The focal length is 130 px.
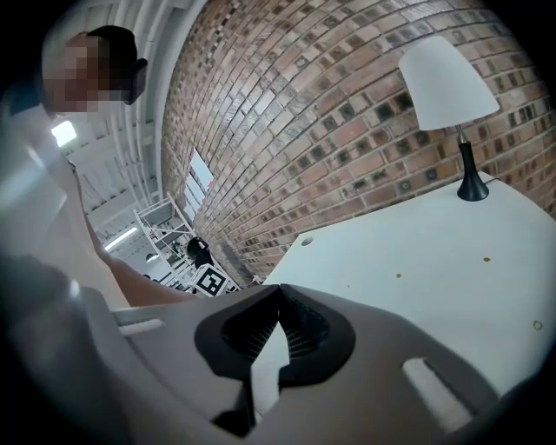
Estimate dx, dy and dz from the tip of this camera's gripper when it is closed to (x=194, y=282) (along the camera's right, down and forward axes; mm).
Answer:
(-183, 84, 140)

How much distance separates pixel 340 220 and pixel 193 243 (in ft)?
3.948

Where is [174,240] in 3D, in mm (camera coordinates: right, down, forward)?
(-1759, 326, 1834)

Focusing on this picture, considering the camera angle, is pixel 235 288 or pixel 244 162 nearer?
pixel 244 162

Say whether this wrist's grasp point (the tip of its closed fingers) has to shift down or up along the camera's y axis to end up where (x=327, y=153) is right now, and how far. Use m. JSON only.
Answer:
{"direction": "up", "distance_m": 0.298}

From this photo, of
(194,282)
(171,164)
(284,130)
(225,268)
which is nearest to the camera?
(194,282)

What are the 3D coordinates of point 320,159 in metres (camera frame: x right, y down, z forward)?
(0.152, -0.230, 0.454)

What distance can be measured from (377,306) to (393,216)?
291mm

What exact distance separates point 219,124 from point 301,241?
77.7cm

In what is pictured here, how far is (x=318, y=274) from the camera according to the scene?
34.5cm

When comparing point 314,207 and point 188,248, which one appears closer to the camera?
point 314,207

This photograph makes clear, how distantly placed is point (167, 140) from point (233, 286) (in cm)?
227.3

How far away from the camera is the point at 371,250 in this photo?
0.960ft

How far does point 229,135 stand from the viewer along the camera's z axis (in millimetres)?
607

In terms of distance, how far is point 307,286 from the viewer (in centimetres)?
32.9

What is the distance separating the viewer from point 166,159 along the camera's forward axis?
4.172 feet

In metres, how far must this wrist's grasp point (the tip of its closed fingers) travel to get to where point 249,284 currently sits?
1.810

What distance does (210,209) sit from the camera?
1.153m

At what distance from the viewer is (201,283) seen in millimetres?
253

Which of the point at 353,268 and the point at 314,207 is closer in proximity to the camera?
the point at 353,268

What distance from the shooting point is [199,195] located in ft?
3.770

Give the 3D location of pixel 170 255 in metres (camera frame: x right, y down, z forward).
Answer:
(-1.672, 0.540, 1.640)

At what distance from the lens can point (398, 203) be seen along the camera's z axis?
0.362 m

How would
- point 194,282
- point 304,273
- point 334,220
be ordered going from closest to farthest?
1. point 194,282
2. point 304,273
3. point 334,220

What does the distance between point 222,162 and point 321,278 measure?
0.813 m

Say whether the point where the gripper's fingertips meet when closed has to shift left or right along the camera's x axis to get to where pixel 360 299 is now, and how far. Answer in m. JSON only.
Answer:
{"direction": "right", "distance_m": 0.162}

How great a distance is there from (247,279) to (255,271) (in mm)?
431
